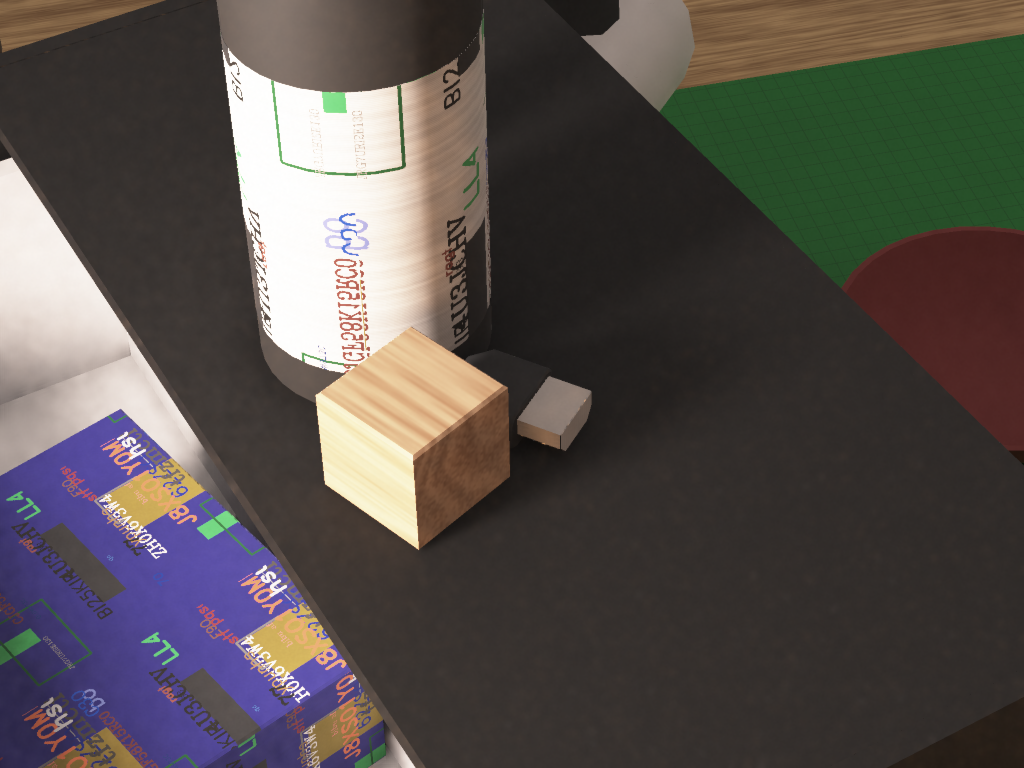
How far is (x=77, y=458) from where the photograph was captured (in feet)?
2.349

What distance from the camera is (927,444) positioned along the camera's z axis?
23.77 inches

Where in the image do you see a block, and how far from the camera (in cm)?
(414, 436), 55.9 cm

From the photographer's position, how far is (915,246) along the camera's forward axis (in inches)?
40.68

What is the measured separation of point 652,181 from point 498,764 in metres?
0.227

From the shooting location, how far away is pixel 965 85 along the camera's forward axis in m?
1.184

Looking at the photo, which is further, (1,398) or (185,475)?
(1,398)

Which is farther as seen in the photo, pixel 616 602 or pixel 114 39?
pixel 114 39

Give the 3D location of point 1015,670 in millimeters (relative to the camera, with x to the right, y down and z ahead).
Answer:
(126, 72, 547)

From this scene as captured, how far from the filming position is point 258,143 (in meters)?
0.562

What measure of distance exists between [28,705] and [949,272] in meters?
0.550

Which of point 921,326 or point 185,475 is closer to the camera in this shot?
point 185,475

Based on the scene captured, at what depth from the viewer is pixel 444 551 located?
0.578m

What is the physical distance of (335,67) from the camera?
533mm

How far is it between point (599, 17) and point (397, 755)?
41.8 cm

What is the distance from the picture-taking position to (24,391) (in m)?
0.812

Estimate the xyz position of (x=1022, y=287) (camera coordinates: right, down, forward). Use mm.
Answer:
(242, -46, 1038)

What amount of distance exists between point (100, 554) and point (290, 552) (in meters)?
0.129
